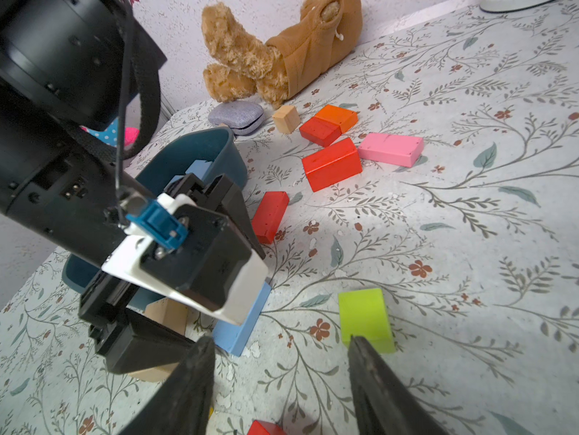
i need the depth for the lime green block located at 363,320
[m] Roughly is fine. 0.16 metres
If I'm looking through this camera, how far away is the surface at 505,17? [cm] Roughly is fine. 35 centimetres
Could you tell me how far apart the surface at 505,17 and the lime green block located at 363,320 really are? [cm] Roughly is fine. 46 centimetres
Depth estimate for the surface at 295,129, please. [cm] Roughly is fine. 39 centimetres
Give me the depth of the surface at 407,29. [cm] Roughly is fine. 45 centimetres
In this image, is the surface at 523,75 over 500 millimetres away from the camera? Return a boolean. false
